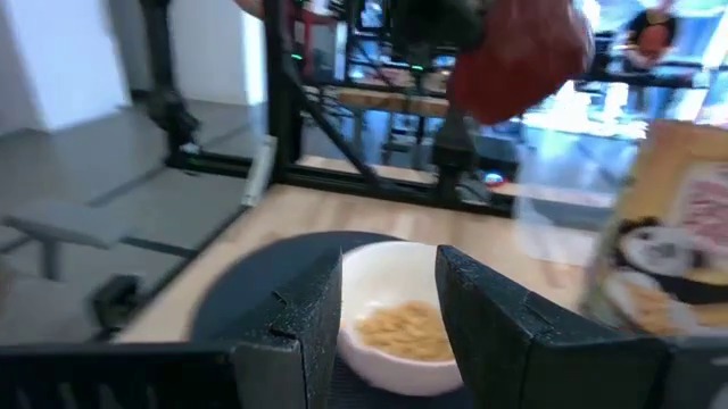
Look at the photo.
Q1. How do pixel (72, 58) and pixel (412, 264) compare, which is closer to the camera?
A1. Pixel (412, 264) is closer.

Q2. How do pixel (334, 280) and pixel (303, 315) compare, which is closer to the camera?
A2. Pixel (303, 315) is closer.

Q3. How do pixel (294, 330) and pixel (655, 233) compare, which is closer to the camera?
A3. Pixel (294, 330) is closer.

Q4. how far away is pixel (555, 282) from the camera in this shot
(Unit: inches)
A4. Close to 23.8 inches.

